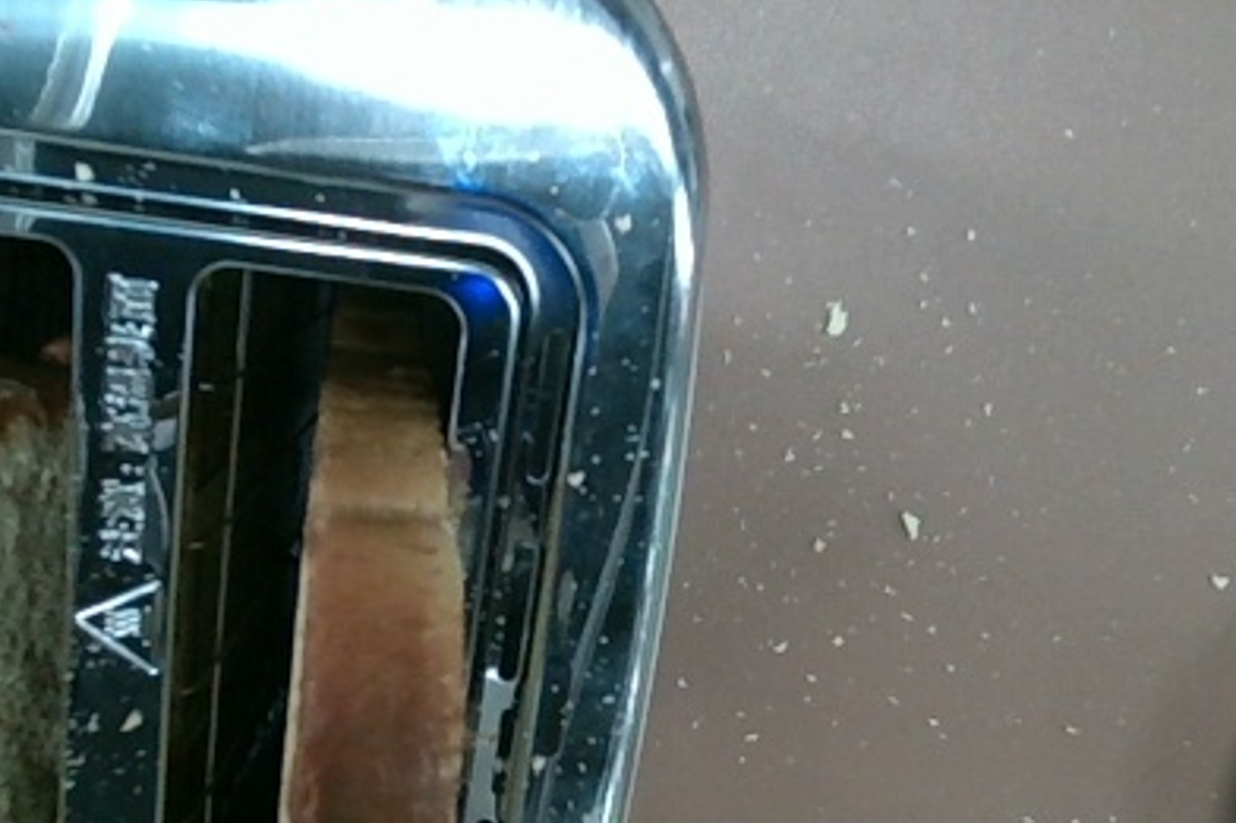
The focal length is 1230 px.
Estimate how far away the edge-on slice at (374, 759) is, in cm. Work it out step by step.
Physical size ≈ 1.9 cm
Edge pixels: (284, 751), (463, 767)
Apparent size = √((463 - 284)² + (767 - 751)²) = 180 px
Depth = focal length × physical size / apparent size = 1230 × 1.9 / 180 = 13.0 cm
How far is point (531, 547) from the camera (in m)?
0.169
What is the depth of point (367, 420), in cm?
16.6
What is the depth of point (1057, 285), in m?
0.342
